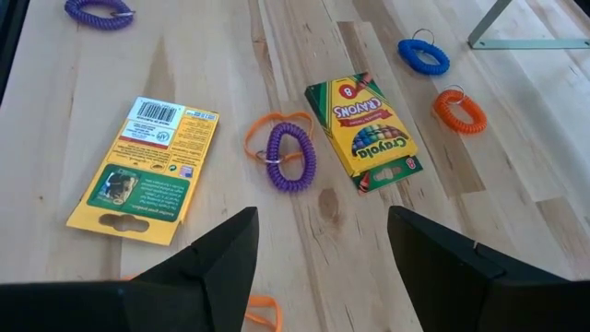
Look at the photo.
Tell me whether the spot at pixel x=403, y=46 is closer to the camera than the spot at pixel x=459, y=163. Yes or no?
=> No
How far away from the viewer does the spot at pixel x=542, y=286 sit (mm)?
=> 47 mm
Tell me how far into the scene the spot at pixel x=383, y=302 sits, measured from the camera. Measure in mm.
=> 217 mm
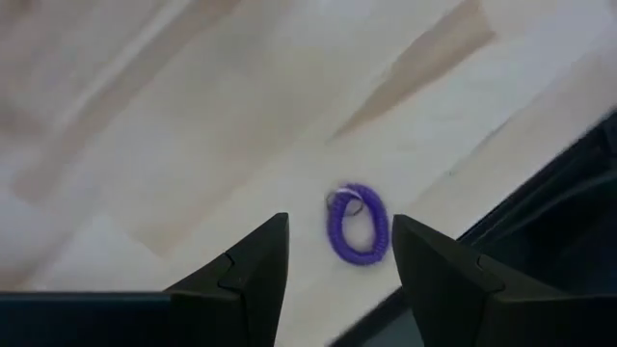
Tell me whether the spot at pixel x=91, y=142 is closer to the camera than the spot at pixel x=405, y=122. Yes or no?
=> Yes
How far away from the viewer does the spot at pixel x=484, y=88 sit (mm)?
=> 201 mm
Tell me how far into the scene the spot at pixel x=395, y=306 sits, measured from the camera. Measure in mm.
=> 245 mm
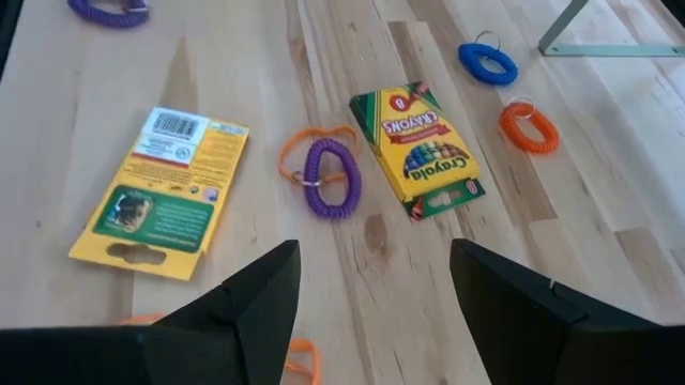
Tell me whether the spot at pixel x=596, y=247 is closer to the camera than the spot at pixel x=558, y=348. Yes or no?
=> No
How far away from the viewer does the spot at pixel x=79, y=81 sit (mm)?
=> 258 mm
Tell me how far into the scene the spot at pixel x=216, y=159 sits, measured from the camera. Measure in mm.
=> 238 mm
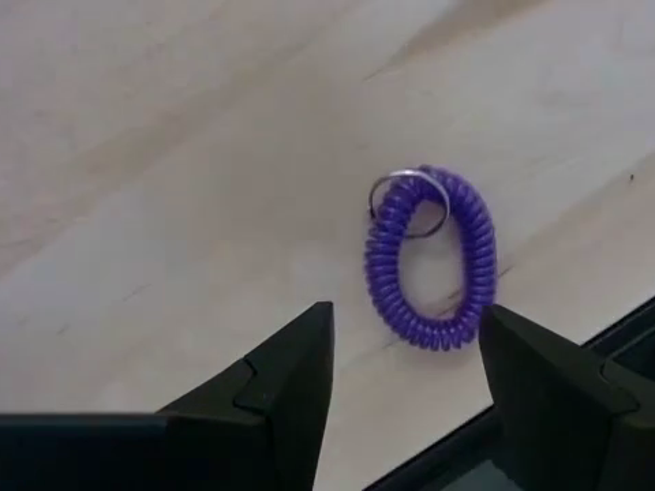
Tell me whether the spot at pixel x=639, y=250 is closer to the camera than the spot at pixel x=112, y=165. Yes or no?
=> No
How far away from the viewer does the spot at pixel x=36, y=341 sit (mm)?
=> 142 mm
Tell me how far into the scene the spot at pixel x=138, y=161 sits, measured from the camera. Measure in mm.
=> 127 mm
